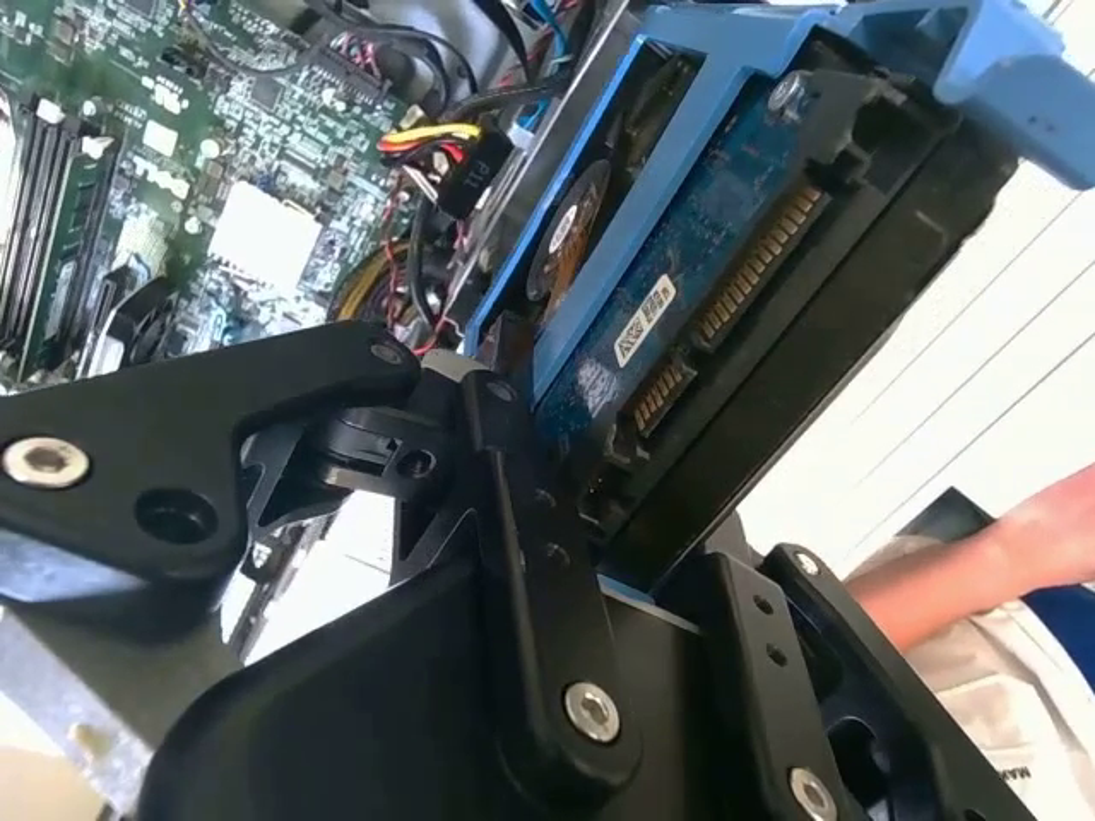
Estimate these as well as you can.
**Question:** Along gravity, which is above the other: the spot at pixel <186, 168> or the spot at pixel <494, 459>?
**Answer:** The spot at pixel <494, 459>.

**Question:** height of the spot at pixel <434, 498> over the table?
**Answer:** 10.2in.

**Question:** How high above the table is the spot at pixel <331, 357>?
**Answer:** 10.0in.

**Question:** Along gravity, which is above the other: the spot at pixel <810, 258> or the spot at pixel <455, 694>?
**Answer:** The spot at pixel <455, 694>.

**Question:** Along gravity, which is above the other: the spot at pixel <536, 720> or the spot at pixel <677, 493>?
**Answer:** The spot at pixel <536, 720>.

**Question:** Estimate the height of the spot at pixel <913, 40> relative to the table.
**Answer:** 9.8in.

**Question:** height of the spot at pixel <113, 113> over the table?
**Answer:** 0.0in.

